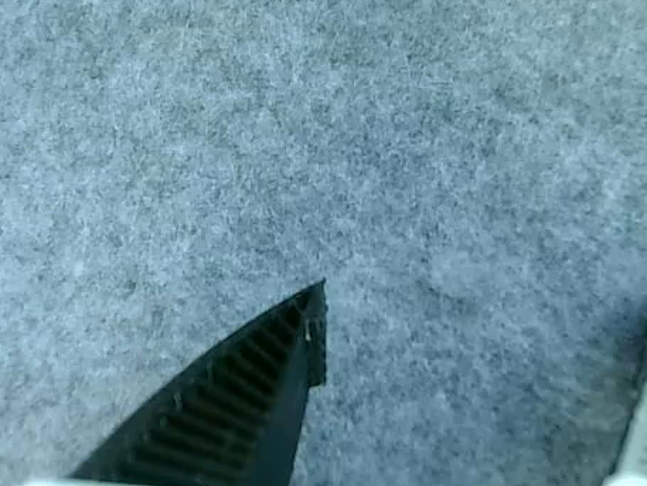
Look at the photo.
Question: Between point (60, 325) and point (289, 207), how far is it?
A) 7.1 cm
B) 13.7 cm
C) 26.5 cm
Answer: A

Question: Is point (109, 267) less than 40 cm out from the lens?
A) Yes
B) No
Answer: A

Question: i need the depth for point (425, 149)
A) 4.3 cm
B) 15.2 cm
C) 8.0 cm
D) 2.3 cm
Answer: B

